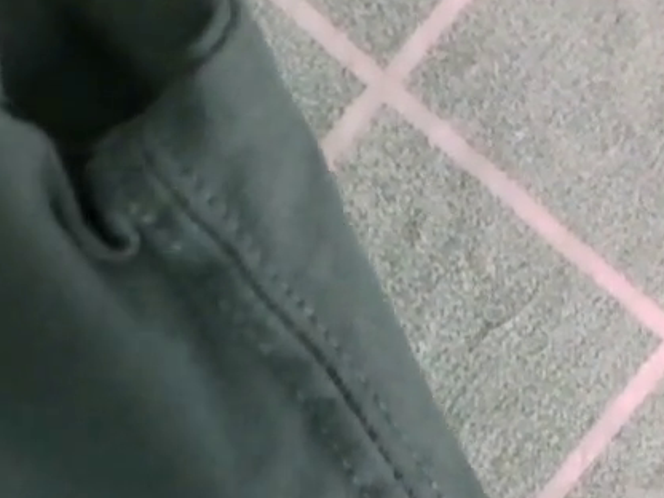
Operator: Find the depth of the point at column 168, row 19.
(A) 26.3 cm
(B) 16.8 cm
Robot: (B)
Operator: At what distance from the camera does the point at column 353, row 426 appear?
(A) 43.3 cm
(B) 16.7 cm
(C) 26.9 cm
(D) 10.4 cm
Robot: (B)
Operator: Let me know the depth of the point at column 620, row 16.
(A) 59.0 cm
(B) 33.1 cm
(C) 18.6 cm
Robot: (C)
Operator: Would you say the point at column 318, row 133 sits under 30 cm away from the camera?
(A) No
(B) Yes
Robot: (B)
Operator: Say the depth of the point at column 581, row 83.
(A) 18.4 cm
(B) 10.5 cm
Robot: (A)
